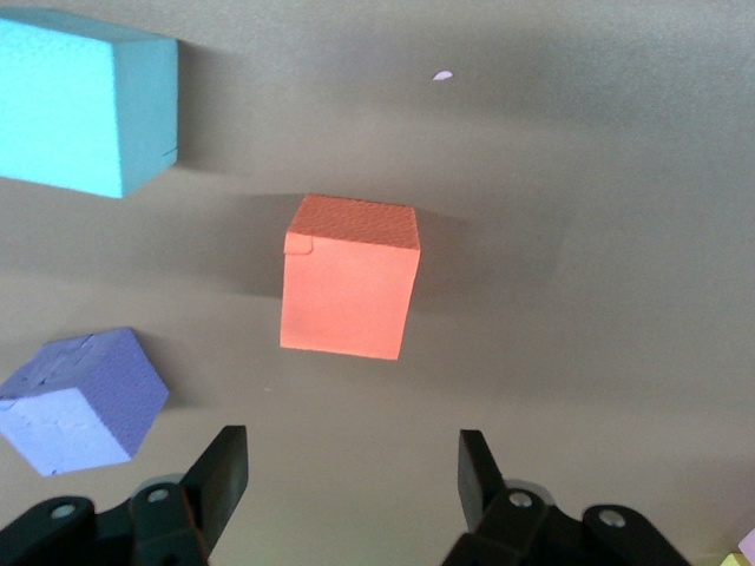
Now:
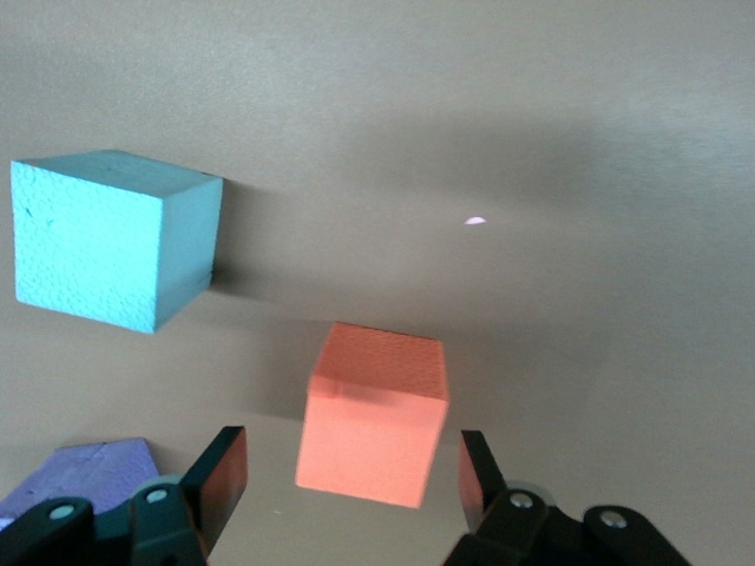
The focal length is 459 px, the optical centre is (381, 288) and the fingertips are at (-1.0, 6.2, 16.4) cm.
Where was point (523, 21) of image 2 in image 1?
out of view
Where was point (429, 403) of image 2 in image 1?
[404, 254]
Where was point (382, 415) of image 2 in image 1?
[358, 268]
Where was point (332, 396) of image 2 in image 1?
[307, 253]
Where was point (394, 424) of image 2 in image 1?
[370, 276]
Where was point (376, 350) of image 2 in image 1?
[349, 214]
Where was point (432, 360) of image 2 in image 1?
[404, 221]
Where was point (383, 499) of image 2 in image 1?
[364, 353]
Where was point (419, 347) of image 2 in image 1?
[392, 211]
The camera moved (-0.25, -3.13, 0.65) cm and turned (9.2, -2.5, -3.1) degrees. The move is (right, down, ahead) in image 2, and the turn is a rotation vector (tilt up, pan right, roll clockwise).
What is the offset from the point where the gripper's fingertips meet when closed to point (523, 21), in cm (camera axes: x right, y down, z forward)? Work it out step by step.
Match in image 1: out of view, so can't triangulate
Depth by eye ≈ 19.7 cm
Right of the camera ≈ 6.2 cm
Down from the camera ≈ -11.6 cm
Offset = (right, down, depth) − fingertips = (6.2, -11.6, 19.7) − (-1.0, 6.2, 16.4) = (7.2, -17.8, 3.3) cm
If I closed now, would that point be between the fingertips? no
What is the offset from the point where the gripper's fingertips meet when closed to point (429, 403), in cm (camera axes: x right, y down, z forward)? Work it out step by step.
Match in image 1: (404, 254)
Lens distortion: small
With the camera's turn undone = (404, 254) rotated by (-9.2, 2.5, 3.1) degrees = (424, 330)
Disparity in y = 330 − 403 = -73 px
Pixels from centre = 330 − 288 = 42 px
Depth = (focal length × move down − pixels from centre × move ahead) / disparity = (459 × (-3.13) − 42 × 0.65) / (-73) = (-1436.67 − 27.3) / (-73) = -1463.97 / (-73) = 20.1 cm
Right of the camera = (x − centre x) × depth / focal length = (429 − 381) × 20.1 / 459 = 2.1 cm
Down from the camera = (y − centre y) × depth / focal length = (403 − 288) × 20.1 / 459 = 5.0 cm
Offset = (right, down, depth) − fingertips = (2.1, 5.0, 20.1) − (-1.0, 6.2, 16.4) = (3.1, -1.2, 3.7) cm
If I closed now, would that point be between the fingertips? no
